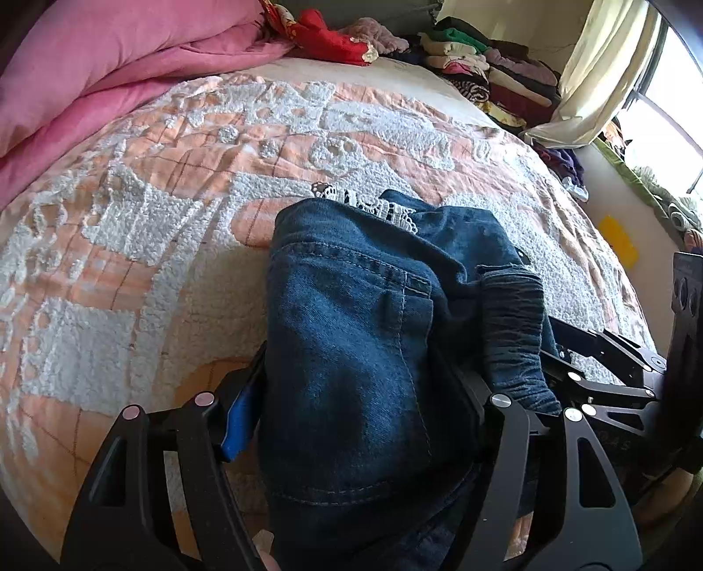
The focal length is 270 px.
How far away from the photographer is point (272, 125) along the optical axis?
26.5 centimetres

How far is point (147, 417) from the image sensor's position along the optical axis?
6.1 centimetres

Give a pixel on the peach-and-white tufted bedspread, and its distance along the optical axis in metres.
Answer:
(132, 228), 0.149 metres

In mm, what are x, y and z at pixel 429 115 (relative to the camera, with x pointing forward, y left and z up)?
(465, -161, 338)

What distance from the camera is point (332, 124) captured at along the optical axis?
31.1 cm

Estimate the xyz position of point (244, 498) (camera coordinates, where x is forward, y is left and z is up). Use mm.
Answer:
(85, 48, -98)

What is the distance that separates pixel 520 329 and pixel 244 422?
0.374 ft

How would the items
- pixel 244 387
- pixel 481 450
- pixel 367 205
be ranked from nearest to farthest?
pixel 481 450 → pixel 244 387 → pixel 367 205

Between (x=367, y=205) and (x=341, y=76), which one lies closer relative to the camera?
(x=367, y=205)

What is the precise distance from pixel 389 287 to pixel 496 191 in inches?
11.71

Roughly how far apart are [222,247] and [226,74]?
1.839ft

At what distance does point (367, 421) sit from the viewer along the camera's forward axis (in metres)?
0.074

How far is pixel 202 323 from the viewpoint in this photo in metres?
0.129

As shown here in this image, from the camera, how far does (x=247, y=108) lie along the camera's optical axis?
28.1 cm

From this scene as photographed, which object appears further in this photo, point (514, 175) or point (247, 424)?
point (514, 175)

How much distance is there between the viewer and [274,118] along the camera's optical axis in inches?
11.08

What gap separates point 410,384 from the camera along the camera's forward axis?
89mm

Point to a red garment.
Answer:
(324, 35)

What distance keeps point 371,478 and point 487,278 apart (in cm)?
9.7
